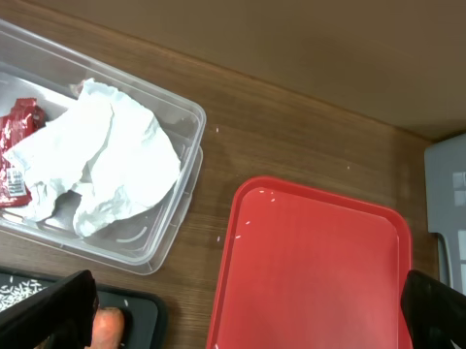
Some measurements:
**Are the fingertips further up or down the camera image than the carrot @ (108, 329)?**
up

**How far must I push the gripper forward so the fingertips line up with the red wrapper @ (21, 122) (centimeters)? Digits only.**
28.1

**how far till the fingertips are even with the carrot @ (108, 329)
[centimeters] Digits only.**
15.2

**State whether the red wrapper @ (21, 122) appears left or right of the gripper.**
left

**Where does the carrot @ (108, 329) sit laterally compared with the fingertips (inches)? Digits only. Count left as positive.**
5.9

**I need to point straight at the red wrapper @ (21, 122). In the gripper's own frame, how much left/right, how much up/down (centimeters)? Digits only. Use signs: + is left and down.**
[26.7, 3.2]

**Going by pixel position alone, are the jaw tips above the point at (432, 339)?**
yes

